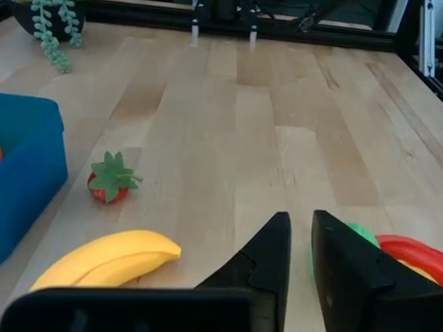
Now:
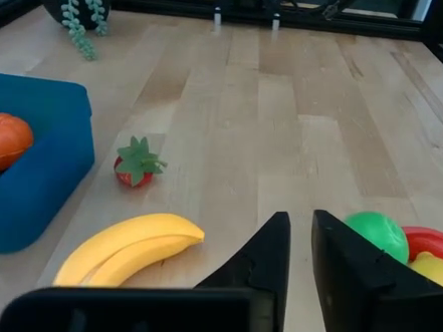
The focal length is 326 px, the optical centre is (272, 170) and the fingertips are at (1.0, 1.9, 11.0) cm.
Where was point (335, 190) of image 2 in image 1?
[312, 200]
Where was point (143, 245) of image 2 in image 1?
[118, 262]
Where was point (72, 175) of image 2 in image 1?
[43, 192]
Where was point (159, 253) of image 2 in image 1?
[134, 270]
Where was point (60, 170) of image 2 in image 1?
[30, 187]
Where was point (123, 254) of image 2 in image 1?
[98, 272]
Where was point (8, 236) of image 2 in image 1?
out of view
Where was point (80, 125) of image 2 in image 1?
[52, 141]
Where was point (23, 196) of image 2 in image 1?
out of view
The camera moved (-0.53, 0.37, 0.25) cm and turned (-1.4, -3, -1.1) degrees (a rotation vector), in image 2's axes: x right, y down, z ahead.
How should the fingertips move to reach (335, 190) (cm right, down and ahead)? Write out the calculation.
In image 1: (312, 200)
Lens distortion: small
Corrected for the turn = (312, 200) rotated by (1.4, 3, 1.1) degrees = (329, 193)
Parallax in x = 329 − 335 = -6 px, too small to triangulate
Depth by eye ≈ 29.5 cm
Right of the camera = (x − centre x) × depth ÷ focal length = (335 − 272) × 29.5 ÷ 326 = 5.7 cm
Down from the camera = (y − centre y) × depth ÷ focal length = (190 − 170) × 29.5 ÷ 326 = 1.8 cm
From the fingertips = (right, down, depth) − fingertips = (5.7, 1.8, 29.5) − (1.0, 1.9, 11.0) = (4.7, -0.1, 18.5) cm
Between the fingers? no
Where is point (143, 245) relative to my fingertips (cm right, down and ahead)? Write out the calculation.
In image 1: (118, 262)
Lens distortion: small
Corrected for the turn = (118, 262) rotated by (1.4, 3, 1.1) degrees = (138, 249)
Parallax in x = 138 − 143 = -5 px, too small to triangulate
Depth by eye ≈ 19.6 cm
Right of the camera = (x − centre x) × depth ÷ focal length = (143 − 272) × 19.6 ÷ 326 = -7.8 cm
Down from the camera = (y − centre y) × depth ÷ focal length = (245 − 170) × 19.6 ÷ 326 = 4.5 cm
From the fingertips = (right, down, depth) − fingertips = (-7.8, 4.5, 19.6) − (1.0, 1.9, 11.0) = (-8.8, 2.6, 8.6) cm
Between the fingers? no
